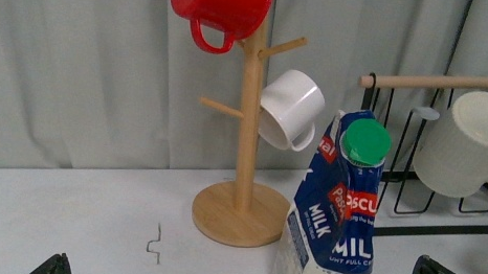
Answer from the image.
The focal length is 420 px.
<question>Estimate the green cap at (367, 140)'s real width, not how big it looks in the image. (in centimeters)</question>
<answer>Approx. 2.9 centimeters</answer>
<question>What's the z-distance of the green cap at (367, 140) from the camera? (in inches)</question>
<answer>Approx. 10.5 inches</answer>
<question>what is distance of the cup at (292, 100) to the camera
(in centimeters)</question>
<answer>Approx. 44.7 centimeters</answer>
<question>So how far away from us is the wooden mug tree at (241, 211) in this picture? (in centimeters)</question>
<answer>Approx. 50.9 centimeters</answer>
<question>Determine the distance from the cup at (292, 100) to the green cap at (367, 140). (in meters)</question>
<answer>Approx. 0.190 meters</answer>
